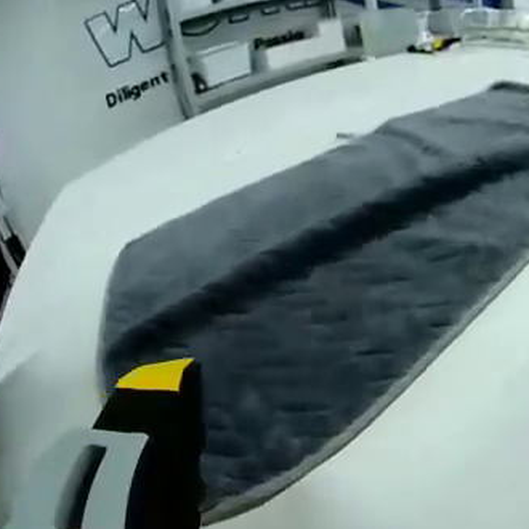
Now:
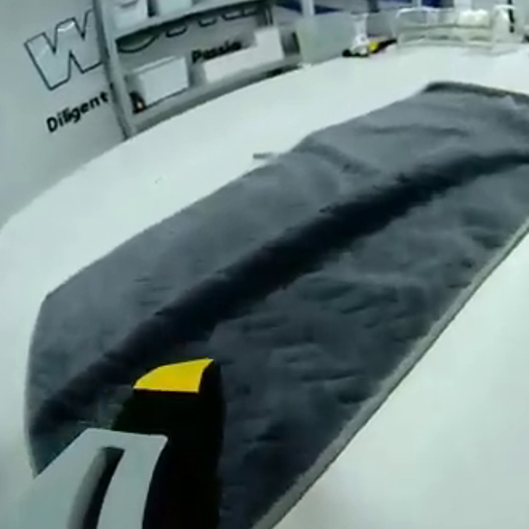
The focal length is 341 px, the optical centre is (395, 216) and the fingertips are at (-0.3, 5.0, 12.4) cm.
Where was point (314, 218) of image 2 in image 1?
[405, 187]
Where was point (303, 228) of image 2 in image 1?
[397, 193]
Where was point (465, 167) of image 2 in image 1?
out of view
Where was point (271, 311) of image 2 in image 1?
[366, 259]
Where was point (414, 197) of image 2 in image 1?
[486, 178]
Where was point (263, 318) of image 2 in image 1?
[358, 264]
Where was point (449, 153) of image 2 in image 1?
[518, 143]
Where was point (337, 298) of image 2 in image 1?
[425, 250]
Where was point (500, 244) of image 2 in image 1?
out of view
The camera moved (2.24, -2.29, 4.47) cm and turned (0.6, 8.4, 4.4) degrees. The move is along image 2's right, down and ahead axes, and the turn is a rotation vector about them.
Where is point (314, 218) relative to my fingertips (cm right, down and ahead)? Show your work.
Same point in image 1: (405, 187)
Lens distortion: small
Without the rotation = (405, 187) rotated by (-0.6, -8.4, -4.4) degrees = (353, 192)
Shift in x = 353 - 314 = 39 px
Pixels from centre = 353 - 395 = -42 px
Depth = (focal length * move right - pixels from centre * move ahead) / shift = (341 * 2.24 - (-42) * 4.47) / 39 = (763.84 - (-187.74)) / 39 = 951.58 / 39 = 24.4 cm
Right of the camera = (x - centre x) * depth / focal length = (314 - 395) * 24.4 / 341 = -5.8 cm
Down from the camera = (y - centre y) * depth / focal length = (218 - 216) * 24.4 / 341 = 0.1 cm
From the fingertips = (right, down, depth) - fingertips = (-5.8, 0.1, 24.4) - (-0.3, 5.0, 12.4) = (-5.5, -4.9, 12.0) cm
Is that point where the fingertips would close? no
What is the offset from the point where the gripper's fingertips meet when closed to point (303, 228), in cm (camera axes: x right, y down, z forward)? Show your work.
Same point in image 1: (397, 193)
Lens distortion: small
Without the rotation = (397, 193) rotated by (-0.6, -8.4, -4.4) degrees = (345, 198)
Shift in x = 345 - 303 = 42 px
Pixels from centre = 345 - 395 = -50 px
Depth = (focal length * move right - pixels from centre * move ahead) / shift = (341 * 2.24 - (-50) * 4.47) / 42 = (763.84 - (-223.5)) / 42 = 987.34 / 42 = 23.5 cm
Right of the camera: about -6.5 cm
Down from the camera: about 0.8 cm
From the fingertips = (right, down, depth) - fingertips = (-6.5, 0.8, 23.5) - (-0.3, 5.0, 12.4) = (-6.2, -4.2, 11.1) cm
Is that point where the fingertips would close? no
